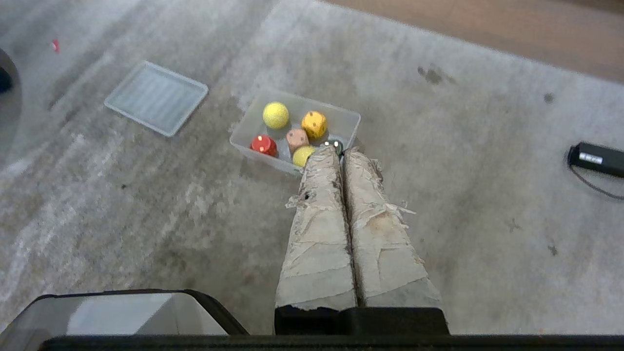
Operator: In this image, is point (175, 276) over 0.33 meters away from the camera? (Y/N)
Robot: Y
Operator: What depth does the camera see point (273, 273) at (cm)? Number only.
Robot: 68.1
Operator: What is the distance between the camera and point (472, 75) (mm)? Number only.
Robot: 832
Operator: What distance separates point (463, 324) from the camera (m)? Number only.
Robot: 0.601
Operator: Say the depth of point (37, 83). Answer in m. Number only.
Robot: 1.013
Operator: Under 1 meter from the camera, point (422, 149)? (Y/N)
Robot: Y
